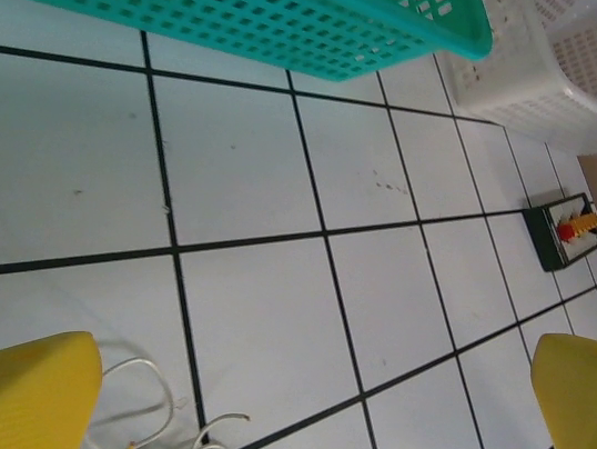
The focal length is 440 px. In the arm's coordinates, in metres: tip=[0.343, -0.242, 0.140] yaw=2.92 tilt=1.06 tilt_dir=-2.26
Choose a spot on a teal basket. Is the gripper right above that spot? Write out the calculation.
Teal basket: pixel (393, 3)
Going straight down, the gripper lands at: (124, 374)
Error right in the picture ≈ 0.064 m
Error up in the picture ≈ 0.164 m
Picture right, in the arm's axes = (cos(yaw), sin(yaw)) = (cos(2.92), sin(2.92)) = (-0.976, 0.220)
Picture up, in the arm's axes = (-sin(yaw), cos(yaw)) = (-0.220, -0.976)
Move = error right * picture right + error up * picture up = 0.064 * (-0.976, 0.220) + 0.164 * (-0.220, -0.976) = (-0.099, -0.146) m
Target = tip + move = (0.343, -0.242) + (-0.099, -0.146) = (0.244, -0.388) m
Distance to move = sqrt((-0.099)^2 + (-0.146)^2) = 0.176 m
Lined up (within 0.02 m)? 0.176 >= 0.02, so no
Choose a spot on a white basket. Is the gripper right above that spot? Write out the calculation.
White basket: pixel (566, 80)
Going straight down, the gripper lands at: (124, 374)
Error right in the picture ≈ 0.266 m
Error up in the picture ≈ 0.217 m
Picture right, in the arm's axes = (cos(yaw), sin(yaw)) = (cos(2.92), sin(2.92)) = (-0.976, 0.220)
Picture up, in the arm's axes = (-sin(yaw), cos(yaw)) = (-0.220, -0.976)
Move = error right * picture right + error up * picture up = 0.266 * (-0.976, 0.220) + 0.217 * (-0.220, -0.976) = (-0.307, -0.153) m
Target = tip + move = (0.343, -0.242) + (-0.307, -0.153) = (0.036, -0.395) m
Distance to move = sqrt((-0.307)^2 + (-0.153)^2) = 0.343 m
Lined up (within 0.02 m)? 0.343 >= 0.02, so no
